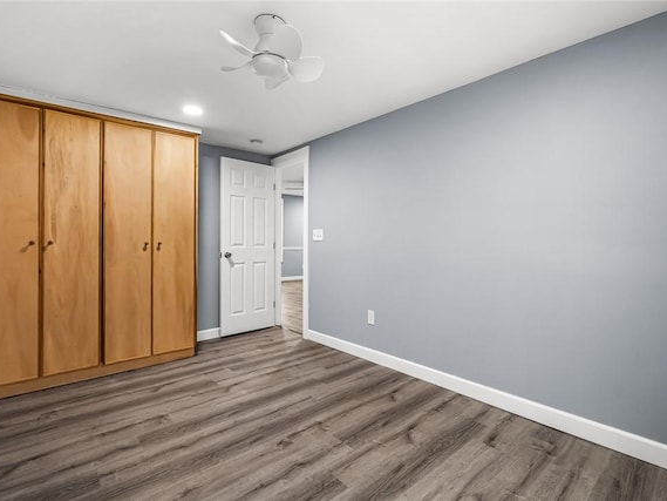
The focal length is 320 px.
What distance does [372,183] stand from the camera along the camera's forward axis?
3220 mm

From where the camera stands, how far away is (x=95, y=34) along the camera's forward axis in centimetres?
191

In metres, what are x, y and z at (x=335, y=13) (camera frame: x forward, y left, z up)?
(1.71, -0.02, 1.26)

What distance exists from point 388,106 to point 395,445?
2655 millimetres

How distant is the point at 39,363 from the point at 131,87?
231 cm

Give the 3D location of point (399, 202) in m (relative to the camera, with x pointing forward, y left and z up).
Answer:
(2.97, -0.62, 0.45)

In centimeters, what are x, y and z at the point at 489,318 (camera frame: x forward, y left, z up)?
(234, -116, -50)

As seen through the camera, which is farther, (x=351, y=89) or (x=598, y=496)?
(x=351, y=89)

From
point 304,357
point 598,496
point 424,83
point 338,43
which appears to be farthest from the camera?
point 304,357

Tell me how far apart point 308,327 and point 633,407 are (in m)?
2.98

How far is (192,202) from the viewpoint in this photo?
3388 millimetres

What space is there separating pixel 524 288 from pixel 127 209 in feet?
11.1

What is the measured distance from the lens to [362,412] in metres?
2.23

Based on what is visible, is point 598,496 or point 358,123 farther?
point 358,123

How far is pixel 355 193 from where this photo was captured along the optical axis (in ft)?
11.1

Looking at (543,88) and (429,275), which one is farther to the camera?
(429,275)

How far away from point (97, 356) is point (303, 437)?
2115 mm

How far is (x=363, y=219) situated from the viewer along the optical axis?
130 inches

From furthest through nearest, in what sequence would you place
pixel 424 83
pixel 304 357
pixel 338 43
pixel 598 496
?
pixel 304 357 → pixel 424 83 → pixel 338 43 → pixel 598 496

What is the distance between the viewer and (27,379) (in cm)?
259

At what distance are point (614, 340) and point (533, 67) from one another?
1790 mm

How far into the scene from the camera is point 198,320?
3.91 metres

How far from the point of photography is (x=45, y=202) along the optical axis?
8.75 ft
